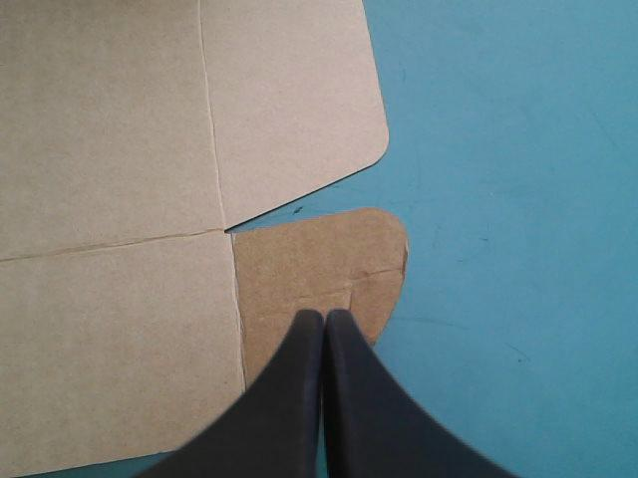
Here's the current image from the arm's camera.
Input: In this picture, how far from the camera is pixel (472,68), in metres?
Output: roughly 0.297 metres
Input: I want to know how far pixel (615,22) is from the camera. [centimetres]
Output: roughly 31.6 centimetres
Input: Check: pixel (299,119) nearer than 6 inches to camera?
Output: no
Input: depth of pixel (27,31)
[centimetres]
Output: roughly 28.1 centimetres
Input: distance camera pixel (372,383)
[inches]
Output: roughly 3.3 inches
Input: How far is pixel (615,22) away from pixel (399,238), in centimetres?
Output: roughly 20.6 centimetres
